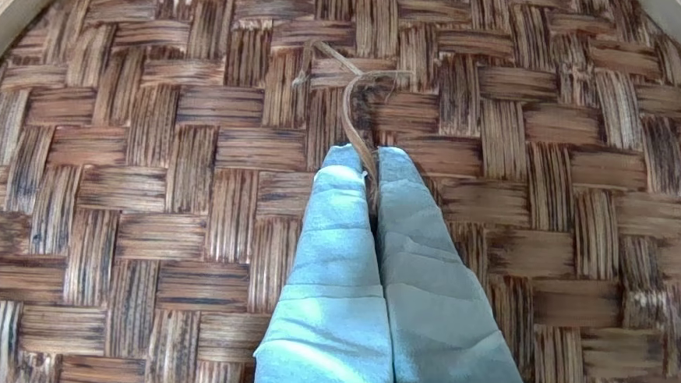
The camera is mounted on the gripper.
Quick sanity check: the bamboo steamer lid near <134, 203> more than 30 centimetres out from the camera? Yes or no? no
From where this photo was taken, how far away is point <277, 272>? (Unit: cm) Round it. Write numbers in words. fifteen centimetres
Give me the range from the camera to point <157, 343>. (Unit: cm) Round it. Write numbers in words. fourteen centimetres
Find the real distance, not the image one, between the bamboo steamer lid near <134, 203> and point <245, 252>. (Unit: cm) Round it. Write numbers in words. four centimetres
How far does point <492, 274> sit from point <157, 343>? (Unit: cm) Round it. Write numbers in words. ten centimetres
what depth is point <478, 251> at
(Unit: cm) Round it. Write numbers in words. fifteen centimetres
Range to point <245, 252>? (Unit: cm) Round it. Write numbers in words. fifteen centimetres
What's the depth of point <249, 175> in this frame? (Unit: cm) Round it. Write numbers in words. fifteen centimetres
